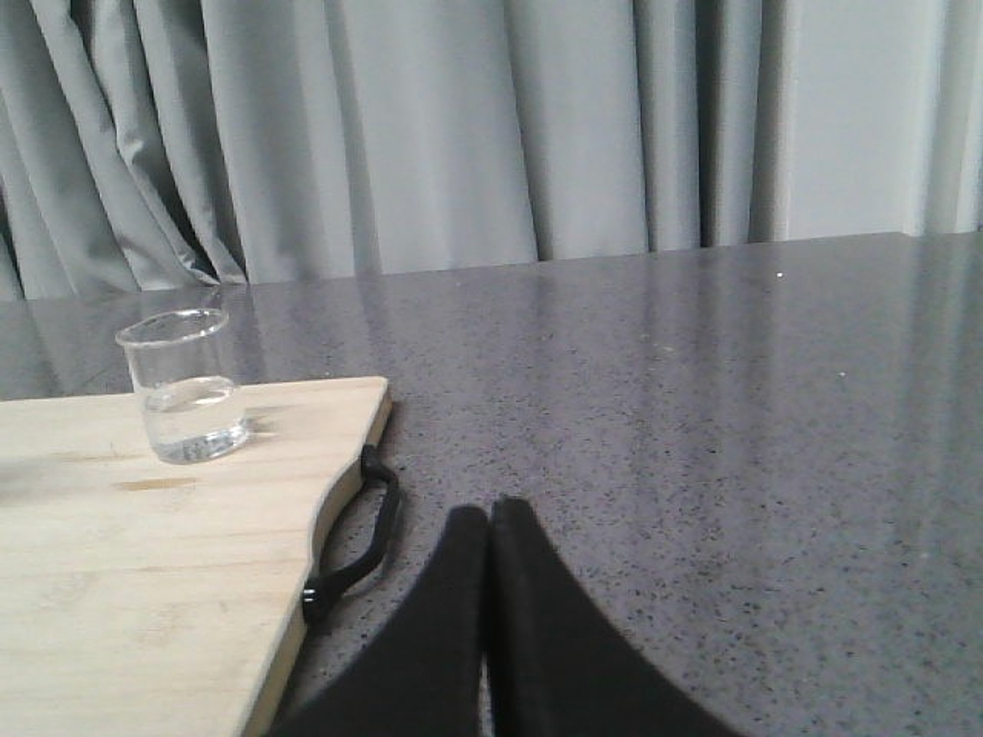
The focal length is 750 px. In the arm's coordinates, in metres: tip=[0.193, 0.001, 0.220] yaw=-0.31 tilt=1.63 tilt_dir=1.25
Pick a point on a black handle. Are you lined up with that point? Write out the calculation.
Black handle: at (361, 528)
Spot straight below the gripper: below the picture
Error right in the picture ~ -0.069 m
Error up in the picture ~ 0.180 m
Picture right, in the arm's axes = (cos(yaw), sin(yaw)) = (cos(-0.31), sin(-0.31)) = (0.952, -0.305)
Picture up, in the arm's axes = (-sin(yaw), cos(yaw)) = (0.305, 0.952)
Move = error right * picture right + error up * picture up = -0.069 * (0.952, -0.305) + 0.180 * (0.305, 0.952) = (-0.011, 0.192) m
New position = tip + move = (0.193, 0.001) + (-0.011, 0.192) = (0.182, 0.193) m
Length of the move = sqrt((-0.011)**2 + 0.192**2) = 0.192 m
Lined up (within 0.02 m)? 0.192 >= 0.02, so no
